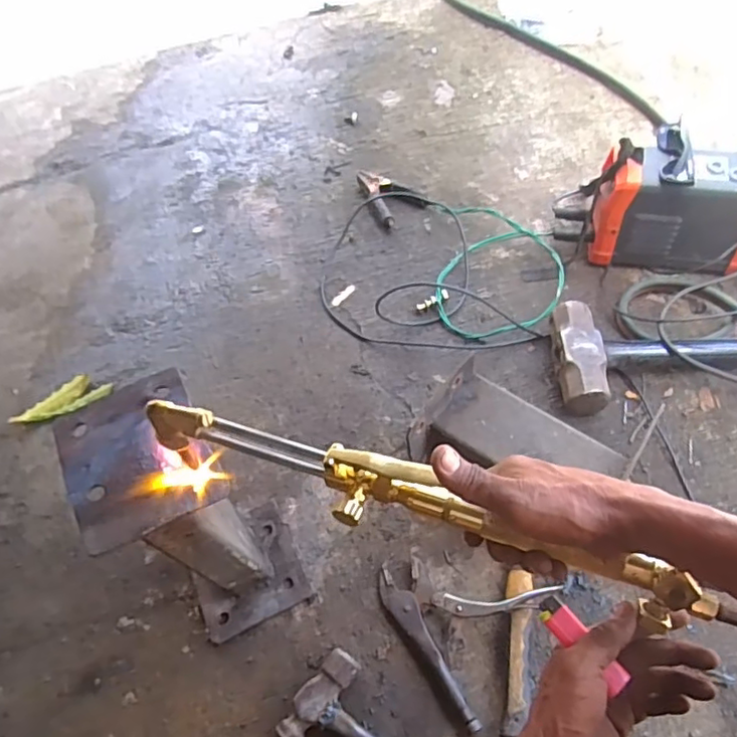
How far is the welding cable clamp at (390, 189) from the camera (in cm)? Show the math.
Endpoints: (357, 172), (394, 228)
Physical size ≈ 11.7 cm
Apparent size = sqrt((394 - 357)^2 + (228 - 172)^2) = 67 px
Focal length ≈ 600 px
Distance from the camera = focal length * physical size / apparent size = 600 * 11.7 / 67 = 104.8 cm
